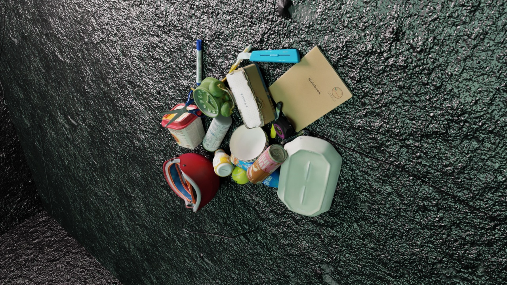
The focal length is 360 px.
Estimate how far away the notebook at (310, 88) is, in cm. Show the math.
Opposite edges: (282, 111), (336, 72)
True size parallel to the image plane ≈ 17.0 cm
Size in the image = √((336 - 282)² + (111 - 72)²) = 67 px
Depth = focal length · true size / size in the image = 360 · 17.0 / 67 = 91.3 cm
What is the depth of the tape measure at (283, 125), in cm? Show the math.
Opposite edges: (279, 116), (291, 136)
True size parallel to the image plane ≈ 6.4 cm
Size in the image = √((291 - 279)² + (136 - 116)²) = 23 px
Depth = focal length · true size / size in the image = 360 · 6.4 / 23 = 100.2 cm
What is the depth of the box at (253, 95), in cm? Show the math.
Opposite edges: (240, 67), (263, 126)
True size parallel to the image plane ≈ 17.2 cm
Size in the image = √((263 - 240)² + (126 - 67)²) = 63 px
Depth = focal length · true size / size in the image = 360 · 17.2 / 63 = 98.3 cm
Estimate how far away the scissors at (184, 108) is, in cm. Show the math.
Opposite edges: (164, 126), (199, 109)
True size parallel to the image plane ≈ 12.3 cm
Size in the image = √((199 - 164)² + (126 - 109)²) = 39 px
Depth = focal length · true size / size in the image = 360 · 12.3 / 39 = 113.5 cm
